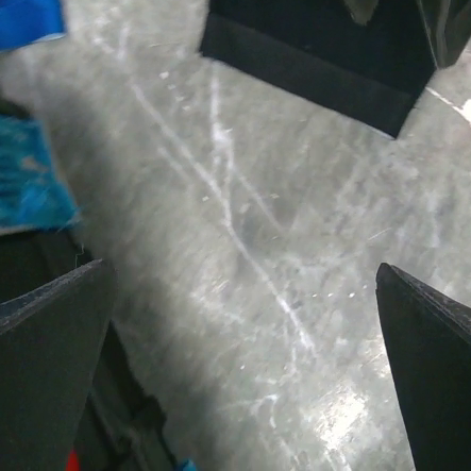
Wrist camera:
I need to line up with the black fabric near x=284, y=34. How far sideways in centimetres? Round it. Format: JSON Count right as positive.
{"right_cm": 2}
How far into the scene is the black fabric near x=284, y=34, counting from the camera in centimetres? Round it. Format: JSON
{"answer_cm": 33}
